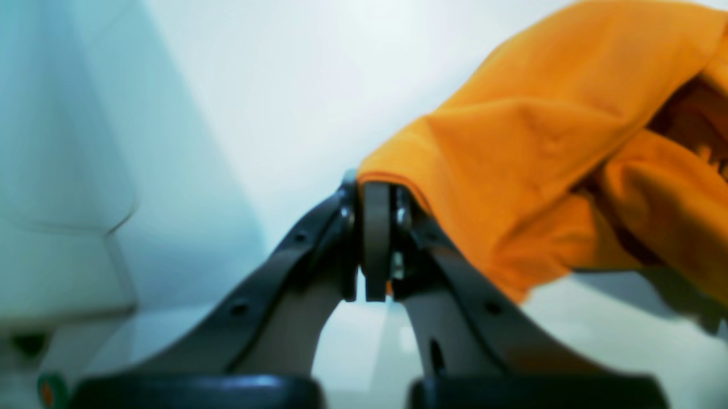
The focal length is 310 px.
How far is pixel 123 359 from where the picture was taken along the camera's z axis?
35.2 cm

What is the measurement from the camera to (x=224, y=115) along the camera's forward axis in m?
0.327

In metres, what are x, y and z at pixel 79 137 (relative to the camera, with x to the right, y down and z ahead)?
(-0.366, -0.089, 0.383)

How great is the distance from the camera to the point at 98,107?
38.4 centimetres

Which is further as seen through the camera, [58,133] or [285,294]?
[58,133]

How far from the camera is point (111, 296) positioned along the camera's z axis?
32.7 centimetres

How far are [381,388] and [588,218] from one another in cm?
20.5

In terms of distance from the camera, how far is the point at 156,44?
362 millimetres

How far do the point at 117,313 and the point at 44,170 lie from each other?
0.179m

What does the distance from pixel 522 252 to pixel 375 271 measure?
12.6 centimetres

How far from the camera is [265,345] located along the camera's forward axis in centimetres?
6.0

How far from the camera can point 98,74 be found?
390mm

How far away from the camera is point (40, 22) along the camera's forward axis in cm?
42.7

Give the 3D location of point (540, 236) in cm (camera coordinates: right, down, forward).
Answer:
(10.2, 1.7, 18.6)

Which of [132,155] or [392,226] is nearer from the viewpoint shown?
[392,226]

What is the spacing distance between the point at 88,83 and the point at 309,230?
491mm

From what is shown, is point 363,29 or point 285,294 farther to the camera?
point 363,29

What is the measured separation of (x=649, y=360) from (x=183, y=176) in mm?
445

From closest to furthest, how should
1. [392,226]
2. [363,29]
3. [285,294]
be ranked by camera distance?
[285,294] → [392,226] → [363,29]

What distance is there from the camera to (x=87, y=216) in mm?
346

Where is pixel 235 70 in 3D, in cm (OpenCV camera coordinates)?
(-14.1, -14.5, 32.3)

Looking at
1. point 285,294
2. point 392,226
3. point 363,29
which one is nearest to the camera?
point 285,294
